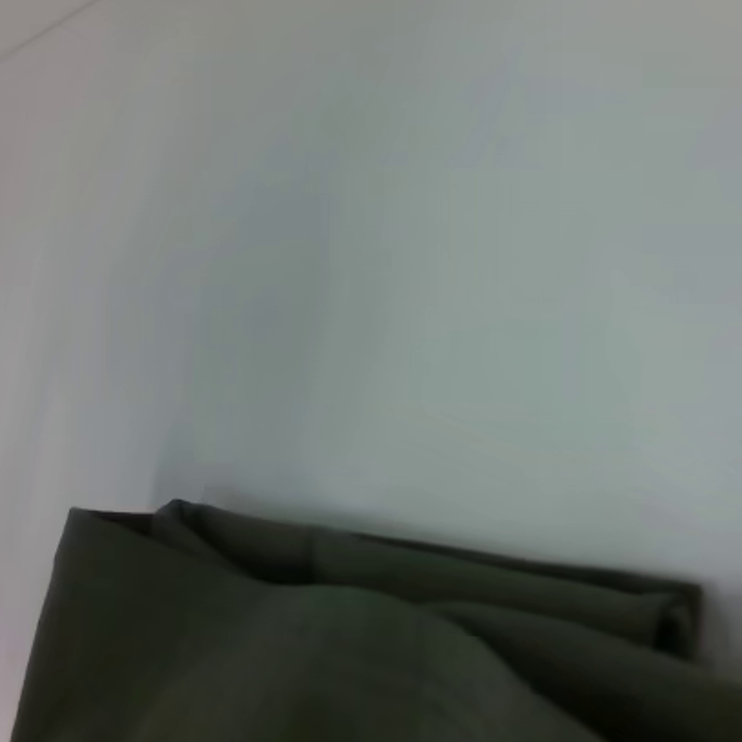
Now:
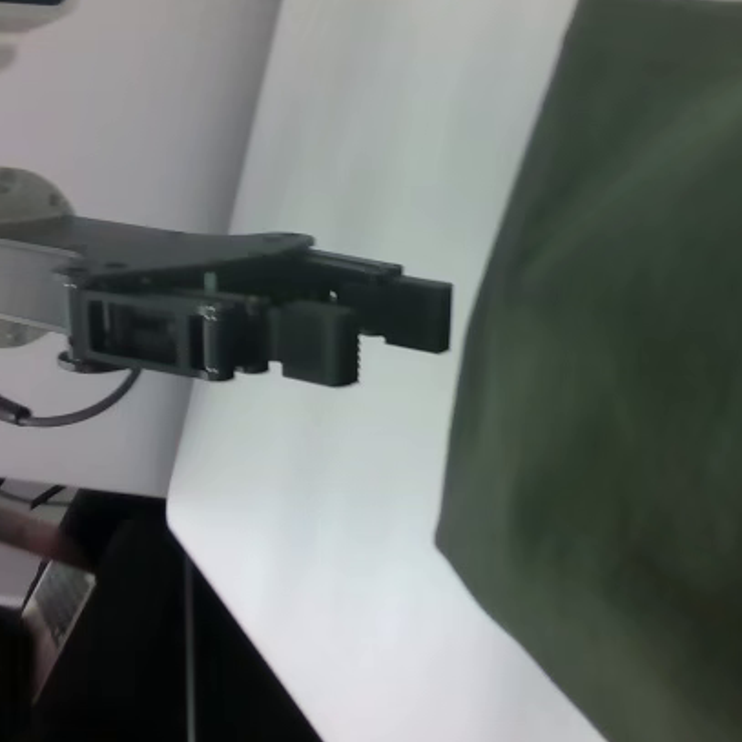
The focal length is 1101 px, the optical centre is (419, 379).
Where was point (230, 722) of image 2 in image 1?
out of view
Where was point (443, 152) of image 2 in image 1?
[1, 601]
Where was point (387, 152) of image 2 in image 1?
out of view
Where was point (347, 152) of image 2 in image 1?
out of view
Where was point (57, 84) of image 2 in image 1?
out of view
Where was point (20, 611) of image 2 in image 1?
out of view
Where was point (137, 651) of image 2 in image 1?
out of view
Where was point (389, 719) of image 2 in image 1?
out of view
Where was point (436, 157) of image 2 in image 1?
out of view
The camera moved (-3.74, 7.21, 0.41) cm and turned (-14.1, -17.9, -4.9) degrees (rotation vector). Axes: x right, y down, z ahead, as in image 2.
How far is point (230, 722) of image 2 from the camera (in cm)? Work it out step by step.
In image 1: out of view, so can't triangulate
Depth by eye ≈ 72.1 cm
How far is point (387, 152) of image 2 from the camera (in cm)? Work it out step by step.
In image 1: out of view, so can't triangulate
Depth by eye ≈ 60.9 cm
